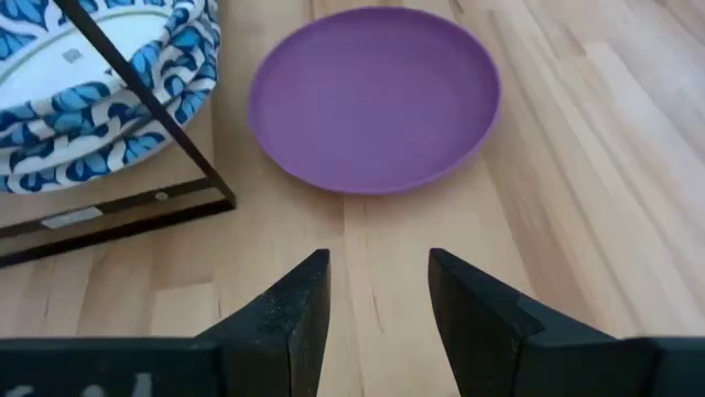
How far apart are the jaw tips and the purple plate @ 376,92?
Looks like 22.7 centimetres.
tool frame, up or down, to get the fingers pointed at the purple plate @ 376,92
It's up in the gripper's frame.
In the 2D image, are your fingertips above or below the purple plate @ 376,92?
In the 2D image, the fingertips are below the purple plate @ 376,92.
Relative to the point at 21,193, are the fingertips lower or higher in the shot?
In the shot, the fingertips appear lower than the point at 21,193.
